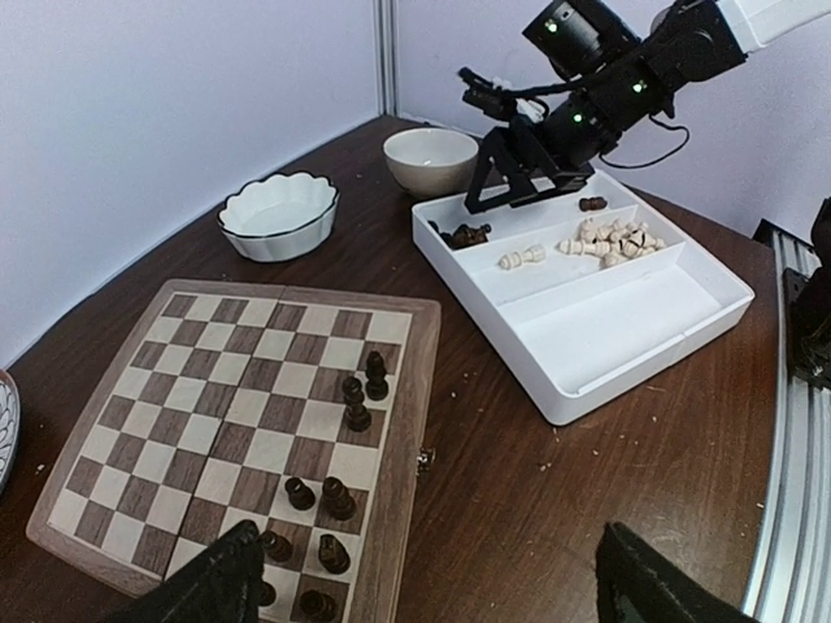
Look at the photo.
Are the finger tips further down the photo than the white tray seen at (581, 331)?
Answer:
yes
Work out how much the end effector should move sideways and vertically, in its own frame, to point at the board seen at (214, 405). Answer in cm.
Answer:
16.3 to the left, then 9.3 down
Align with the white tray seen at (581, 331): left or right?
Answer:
right
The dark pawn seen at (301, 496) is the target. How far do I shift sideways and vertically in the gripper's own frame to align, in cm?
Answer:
7.8 to the left, then 10.7 down
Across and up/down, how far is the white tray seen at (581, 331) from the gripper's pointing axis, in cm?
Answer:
13.5 to the right, then 7.5 down
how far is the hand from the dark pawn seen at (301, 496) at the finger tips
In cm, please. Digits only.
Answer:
17.5
